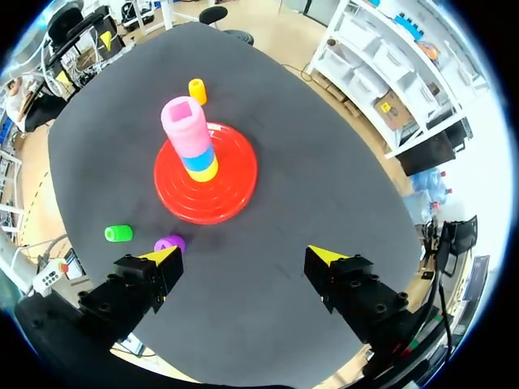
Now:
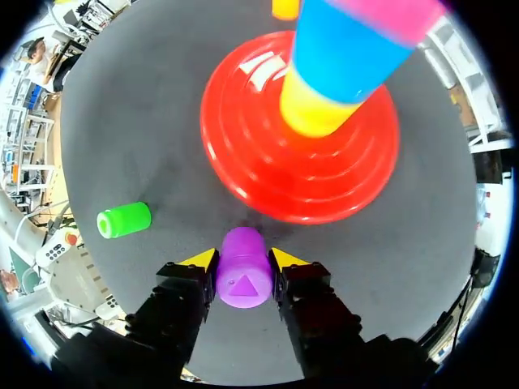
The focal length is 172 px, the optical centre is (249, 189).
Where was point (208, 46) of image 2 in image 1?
[156, 131]
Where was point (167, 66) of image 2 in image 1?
[134, 143]
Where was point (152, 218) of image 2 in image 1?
[133, 234]
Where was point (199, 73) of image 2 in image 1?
[152, 150]
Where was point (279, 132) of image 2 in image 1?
[189, 183]
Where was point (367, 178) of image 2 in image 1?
[237, 197]
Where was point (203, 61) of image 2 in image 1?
[154, 142]
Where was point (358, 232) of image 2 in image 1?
[244, 228]
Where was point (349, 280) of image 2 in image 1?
[250, 259]
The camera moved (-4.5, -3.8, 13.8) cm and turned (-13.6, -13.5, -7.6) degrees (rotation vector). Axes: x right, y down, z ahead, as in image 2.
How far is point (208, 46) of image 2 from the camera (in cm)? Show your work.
In image 1: (156, 131)
Lens distortion: too large to triangulate
Depth: about 13.6 cm
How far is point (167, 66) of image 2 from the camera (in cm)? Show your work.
In image 1: (134, 143)
Lens distortion: too large to triangulate
Depth: about 14.3 cm
